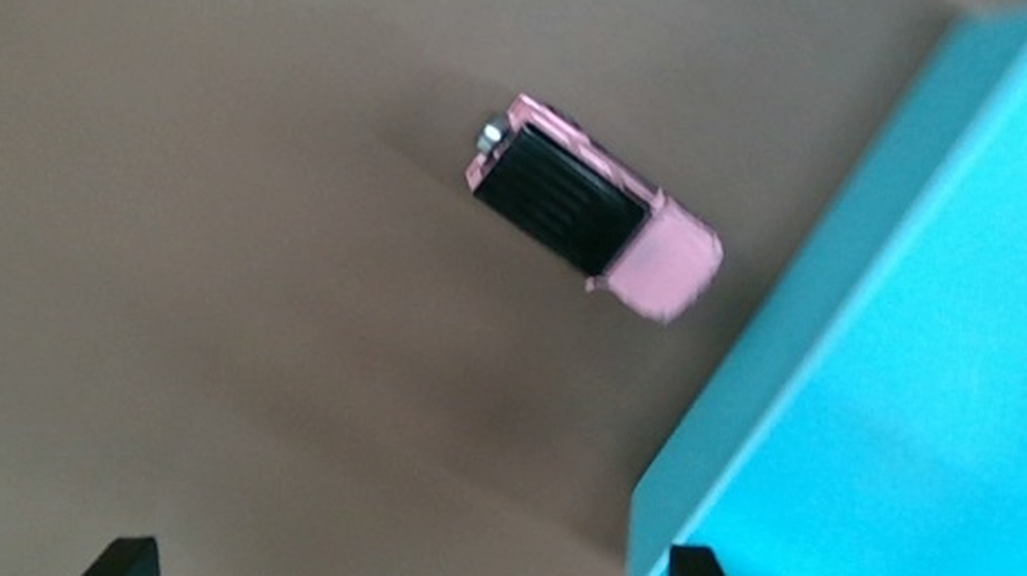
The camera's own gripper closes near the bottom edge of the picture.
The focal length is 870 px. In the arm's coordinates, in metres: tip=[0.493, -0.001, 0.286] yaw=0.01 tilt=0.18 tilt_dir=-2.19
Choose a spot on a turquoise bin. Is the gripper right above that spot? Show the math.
Turquoise bin: pixel (927, 465)
Spot straight below the gripper: (511, 221)
Error right in the picture ≈ 0.222 m
Error up in the picture ≈ -0.131 m
Picture right, in the arm's axes = (cos(yaw), sin(yaw)) = (cos(0.01), sin(0.01)) = (1.000, 0.010)
Picture up, in the arm's axes = (-sin(yaw), cos(yaw)) = (-0.010, 1.000)
Move = error right × picture right + error up × picture up = 0.222 × (1.000, 0.010) + (-0.131) × (-0.010, 1.000) = (0.223, -0.129) m
Target = tip + move = (0.493, -0.001) + (0.223, -0.129) = (0.716, -0.130) m
Distance to move = √(0.223² + (-0.129)²) = 0.258 m
Lined up (within 0.02 m)? 0.258 ≥ 0.02, so no
